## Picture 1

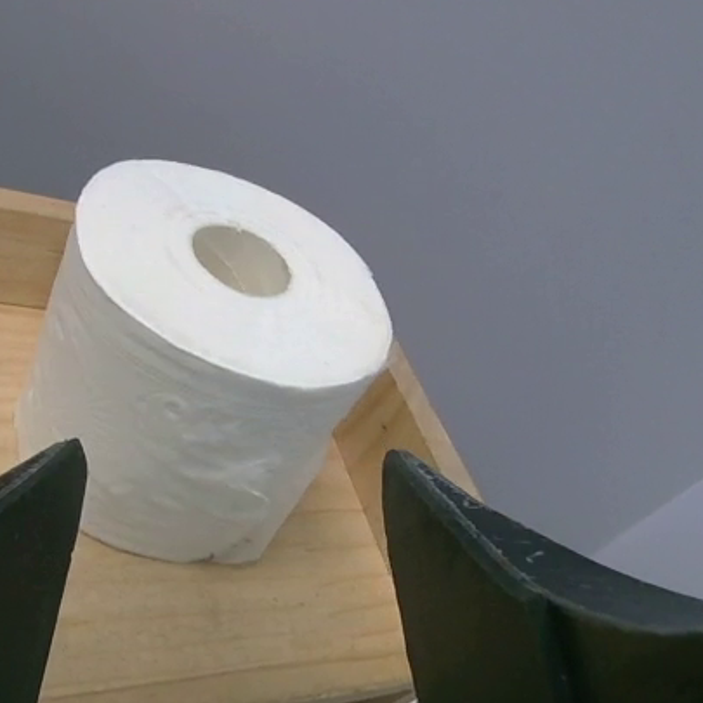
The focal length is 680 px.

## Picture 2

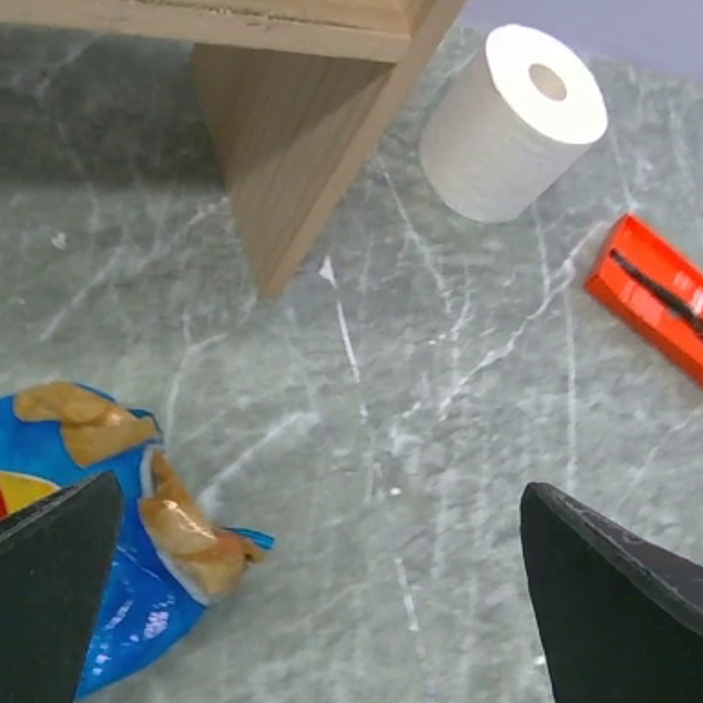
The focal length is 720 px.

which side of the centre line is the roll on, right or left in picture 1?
left
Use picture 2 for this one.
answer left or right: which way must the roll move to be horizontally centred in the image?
left
